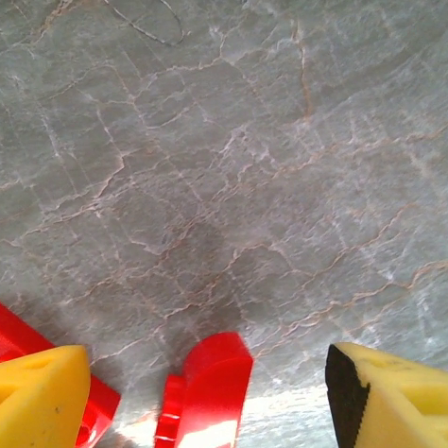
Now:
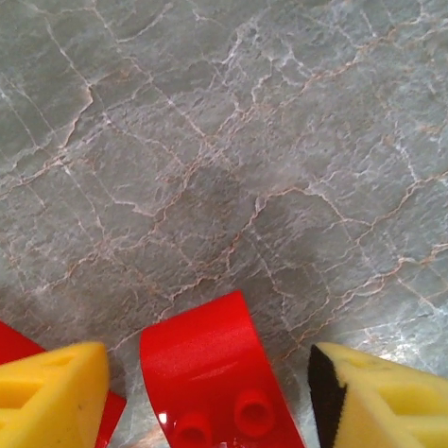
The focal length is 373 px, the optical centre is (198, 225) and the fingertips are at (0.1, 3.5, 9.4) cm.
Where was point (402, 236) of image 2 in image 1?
[333, 285]
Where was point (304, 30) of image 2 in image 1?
[277, 138]
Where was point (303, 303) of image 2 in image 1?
[262, 329]
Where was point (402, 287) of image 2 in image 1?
[331, 322]
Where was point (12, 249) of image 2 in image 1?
[46, 269]
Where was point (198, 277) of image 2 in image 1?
[187, 303]
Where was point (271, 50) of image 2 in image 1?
[254, 148]
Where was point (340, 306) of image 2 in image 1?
[288, 333]
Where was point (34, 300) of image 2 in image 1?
[58, 310]
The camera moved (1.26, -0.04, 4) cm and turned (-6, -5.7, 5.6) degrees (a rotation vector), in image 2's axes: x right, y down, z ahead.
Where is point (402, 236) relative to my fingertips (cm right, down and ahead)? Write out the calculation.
Match in image 1: (333, 285)
Lens distortion: small
With the camera's turn undone = (333, 285) rotated by (6, 5.7, -5.6) degrees = (379, 231)
Shift in x = 379 - 402 = -23 px
Pixels from centre = 379 - 198 = 181 px
Depth = (focal length × move right - pixels from centre × move ahead) / shift = (373 × 1.26 - 181 × 4) / (-23) = (469.98 - 724) / (-23) = -254.02 / (-23) = 11.0 cm
Right of the camera = (x - centre x) × depth / focal length = (402 - 198) × 11.0 / 373 = 6.0 cm
Down from the camera = (y - centre y) × depth / focal length = (236 - 225) × 11.0 / 373 = 0.3 cm
From the fingertips = (right, down, depth) - fingertips = (6.0, 0.3, 11.0) - (0.1, 3.5, 9.4) = (5.9, -3.2, 1.6) cm
If I closed now, would that point be between the fingertips? no
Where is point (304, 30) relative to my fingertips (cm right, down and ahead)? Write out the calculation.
Match in image 1: (277, 138)
Lens distortion: small
With the camera's turn undone = (277, 138) rotated by (6, 5.7, -5.6) degrees = (308, 83)
Shift in y = 83 - 30 = 53 px
Pixels from centre = 83 - 225 = -142 px
Depth = (focal length × move down - pixels from centre × move ahead) / shift = (373 × (-0.04) - (-142) × 4) / 53 = (-14.92 - (-568)) / 53 = 553.08 / 53 = 10.4 cm
Right of the camera = (x - centre x) × depth / focal length = (304 - 198) × 10.4 / 373 = 3.0 cm
Down from the camera = (y - centre y) × depth / focal length = (30 - 225) × 10.4 / 373 = -5.4 cm
From the fingertips = (right, down, depth) - fingertips = (3.0, -5.4, 10.4) - (0.1, 3.5, 9.4) = (2.9, -8.9, 1.0) cm
If I closed now, would that point be between the fingertips? no
